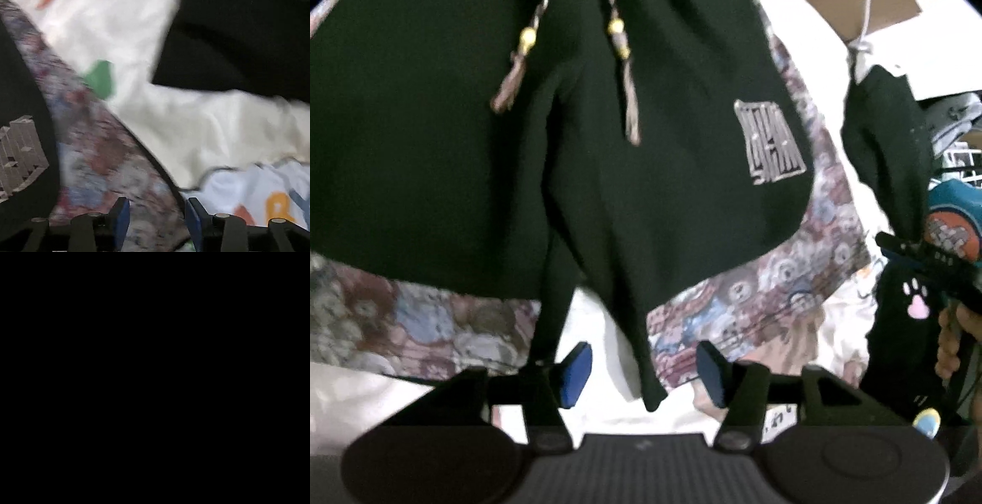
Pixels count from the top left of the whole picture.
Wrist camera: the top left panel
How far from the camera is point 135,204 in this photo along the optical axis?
206 millimetres

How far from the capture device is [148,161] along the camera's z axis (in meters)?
0.21

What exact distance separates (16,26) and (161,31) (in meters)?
0.21

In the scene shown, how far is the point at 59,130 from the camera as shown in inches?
9.71

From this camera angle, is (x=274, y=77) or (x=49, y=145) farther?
(x=49, y=145)

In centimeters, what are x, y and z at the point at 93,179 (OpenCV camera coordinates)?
(-5.5, 4.7, 22.2)

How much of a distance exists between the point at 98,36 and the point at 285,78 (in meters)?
0.22

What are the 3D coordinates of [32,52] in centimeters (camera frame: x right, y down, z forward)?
(-15.7, -9.6, 29.6)

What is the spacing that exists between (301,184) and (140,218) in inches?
5.51

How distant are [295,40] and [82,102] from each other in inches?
8.08

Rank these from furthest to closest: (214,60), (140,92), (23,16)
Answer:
(23,16), (140,92), (214,60)

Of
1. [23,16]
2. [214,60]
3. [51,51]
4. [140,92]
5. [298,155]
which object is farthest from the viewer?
[23,16]

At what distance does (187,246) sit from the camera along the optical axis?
0.620ft

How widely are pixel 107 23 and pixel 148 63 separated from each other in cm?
8.9

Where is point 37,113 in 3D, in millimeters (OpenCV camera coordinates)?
(-130, -15, 262)

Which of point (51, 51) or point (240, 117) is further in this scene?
point (51, 51)

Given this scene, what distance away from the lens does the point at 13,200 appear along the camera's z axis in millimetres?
225

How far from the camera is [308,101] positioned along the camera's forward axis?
0.661 feet

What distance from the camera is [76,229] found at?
8.1 centimetres

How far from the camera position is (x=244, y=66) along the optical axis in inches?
8.54

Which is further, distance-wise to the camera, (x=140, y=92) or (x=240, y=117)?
(x=140, y=92)

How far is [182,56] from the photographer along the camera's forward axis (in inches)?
9.59

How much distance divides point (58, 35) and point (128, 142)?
0.20 metres
